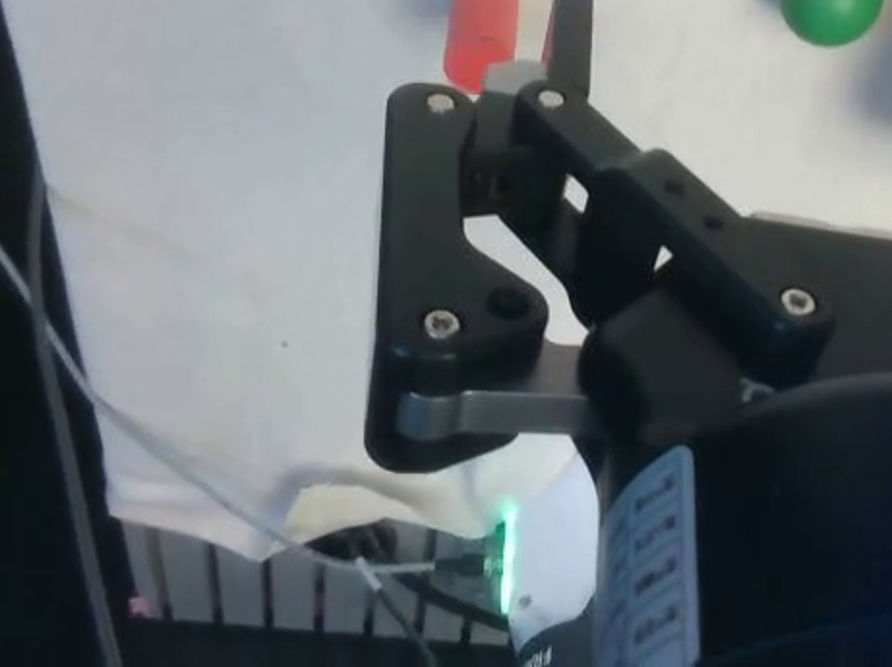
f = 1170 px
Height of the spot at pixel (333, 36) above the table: 0 inches
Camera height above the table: 17 inches
